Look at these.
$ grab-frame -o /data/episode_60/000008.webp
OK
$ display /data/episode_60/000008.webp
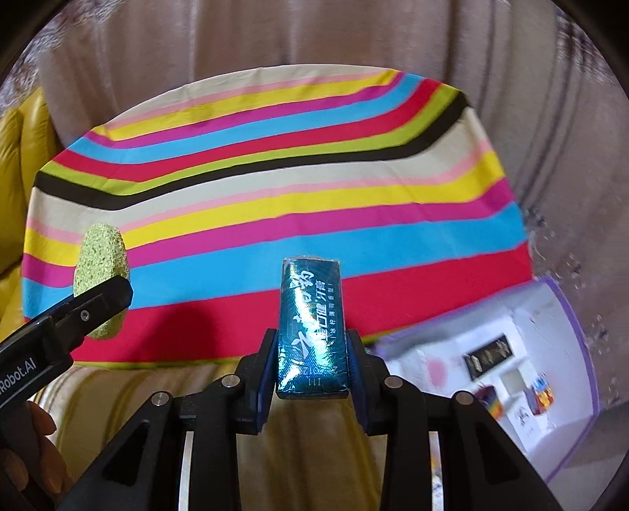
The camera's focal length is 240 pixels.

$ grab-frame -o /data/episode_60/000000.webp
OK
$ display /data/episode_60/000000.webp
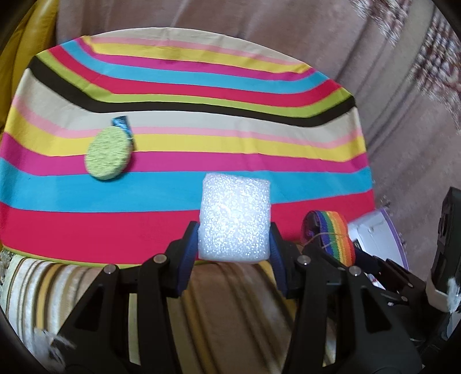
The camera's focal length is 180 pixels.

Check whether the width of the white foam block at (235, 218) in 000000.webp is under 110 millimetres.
Yes.
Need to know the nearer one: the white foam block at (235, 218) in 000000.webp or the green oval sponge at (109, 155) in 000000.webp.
The white foam block is nearer.
